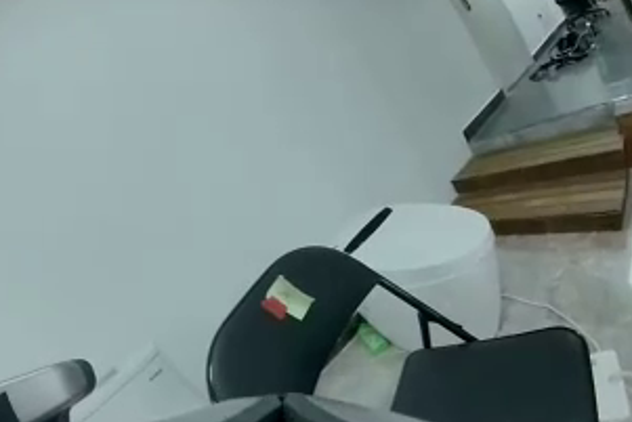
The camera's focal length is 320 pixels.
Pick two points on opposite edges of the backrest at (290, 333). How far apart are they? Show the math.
True span ≈ 18.9 cm
Edge pixels: (239, 302), (329, 357)
Span in pixels = √((329 − 239)² + (357 − 302)²) = 105 px
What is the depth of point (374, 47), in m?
1.73
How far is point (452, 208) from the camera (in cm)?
106.3
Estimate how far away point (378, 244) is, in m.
1.14
